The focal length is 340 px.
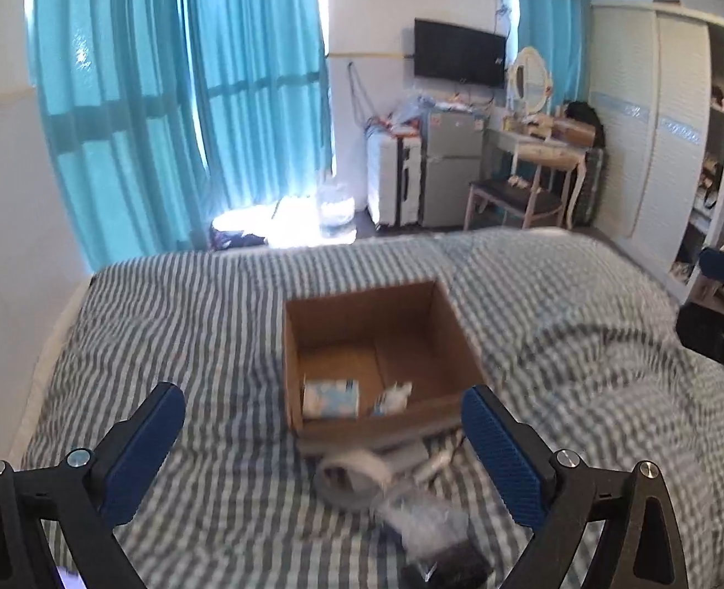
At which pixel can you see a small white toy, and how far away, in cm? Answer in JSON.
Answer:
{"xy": [394, 398], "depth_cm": 40.7}

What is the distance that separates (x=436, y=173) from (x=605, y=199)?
159.0cm

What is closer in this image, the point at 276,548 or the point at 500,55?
the point at 276,548

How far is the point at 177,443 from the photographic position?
37.2cm

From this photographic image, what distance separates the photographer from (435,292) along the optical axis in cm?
47.5

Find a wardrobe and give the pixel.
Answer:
[667,133]

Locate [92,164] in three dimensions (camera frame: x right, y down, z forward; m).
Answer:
(-0.888, -0.443, 0.812)

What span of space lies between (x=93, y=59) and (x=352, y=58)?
5.429 ft

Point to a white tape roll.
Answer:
[352, 476]

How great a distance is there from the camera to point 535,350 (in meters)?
0.446

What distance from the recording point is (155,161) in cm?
127.5

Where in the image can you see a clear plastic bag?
(424,515)

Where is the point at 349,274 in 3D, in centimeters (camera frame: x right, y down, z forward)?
(-2.4, -3.8, 64.5)

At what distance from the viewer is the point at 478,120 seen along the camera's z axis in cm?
189.2

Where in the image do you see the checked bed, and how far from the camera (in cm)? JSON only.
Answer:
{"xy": [225, 332], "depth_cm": 53.1}

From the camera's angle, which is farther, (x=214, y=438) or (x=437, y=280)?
(x=437, y=280)

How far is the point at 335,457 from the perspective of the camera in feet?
1.095

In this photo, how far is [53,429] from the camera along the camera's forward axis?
1.036 feet

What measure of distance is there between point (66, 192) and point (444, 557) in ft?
3.581

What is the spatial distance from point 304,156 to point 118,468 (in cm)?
248.1

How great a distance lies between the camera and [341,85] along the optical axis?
77.47 inches

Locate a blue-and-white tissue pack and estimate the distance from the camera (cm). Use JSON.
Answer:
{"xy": [333, 398], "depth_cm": 42.6}

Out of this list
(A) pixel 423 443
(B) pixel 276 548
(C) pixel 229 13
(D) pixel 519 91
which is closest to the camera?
(B) pixel 276 548
